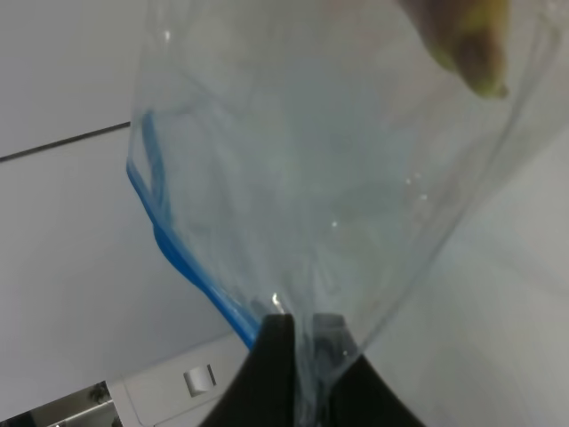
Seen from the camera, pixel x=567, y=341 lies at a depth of 28 cm.
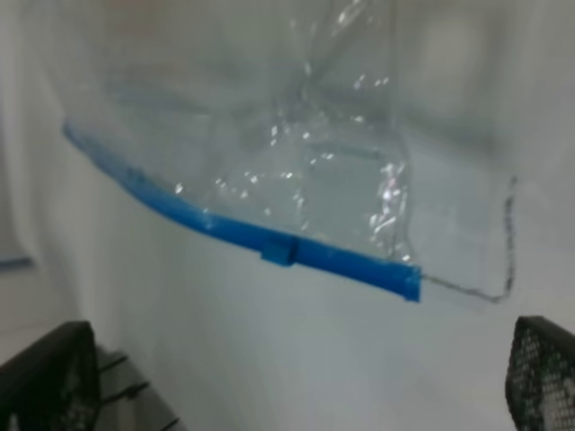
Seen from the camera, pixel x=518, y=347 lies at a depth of 12 cm.
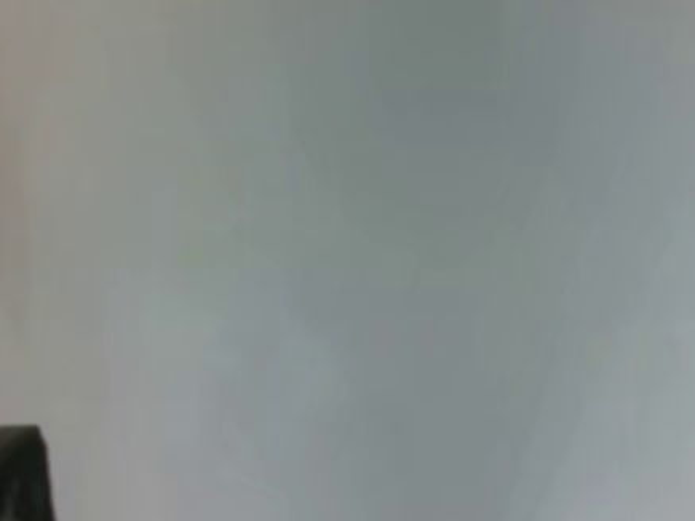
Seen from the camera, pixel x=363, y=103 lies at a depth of 25 cm.
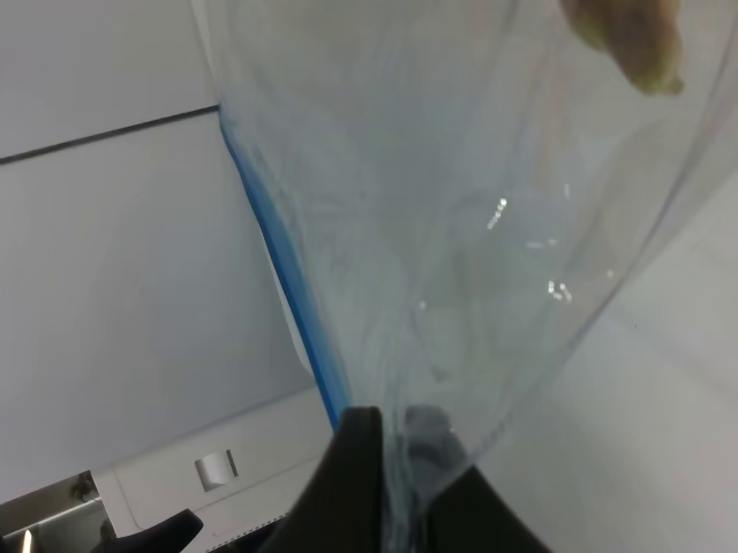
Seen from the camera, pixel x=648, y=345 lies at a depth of 30 cm.
